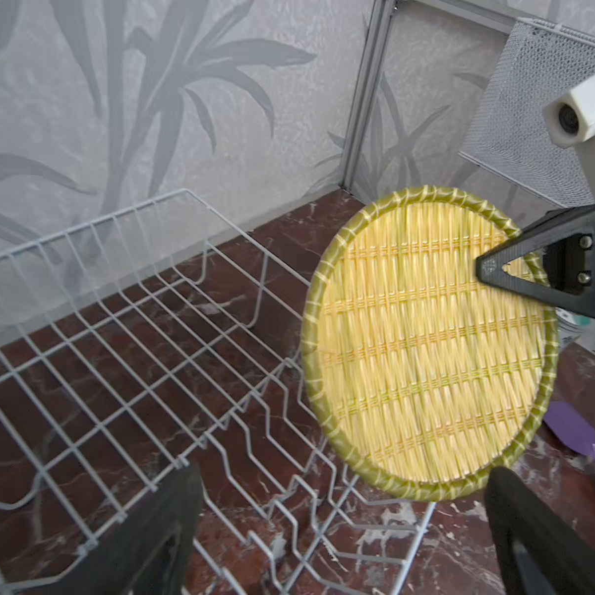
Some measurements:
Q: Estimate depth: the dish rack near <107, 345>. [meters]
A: About 0.410 meters from the camera.
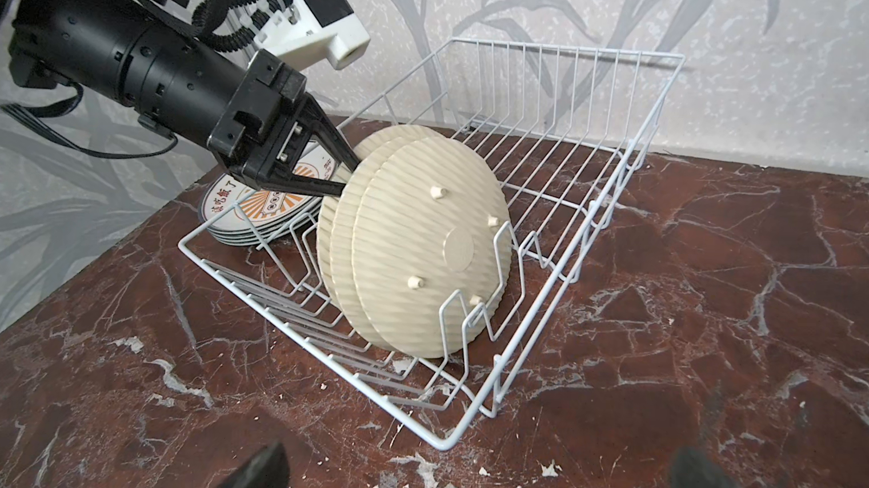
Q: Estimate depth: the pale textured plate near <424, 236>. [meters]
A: About 0.288 meters from the camera.
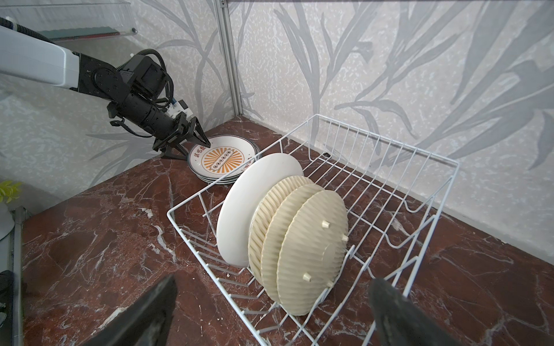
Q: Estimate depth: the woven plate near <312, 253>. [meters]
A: About 0.260 meters from the camera.
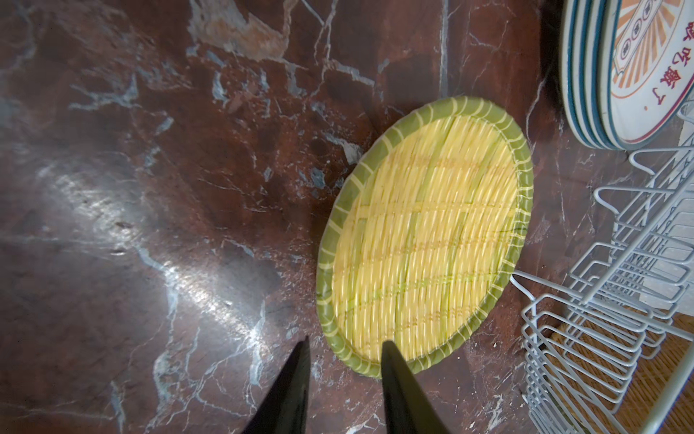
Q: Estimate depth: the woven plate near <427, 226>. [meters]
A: About 0.167 meters from the camera.
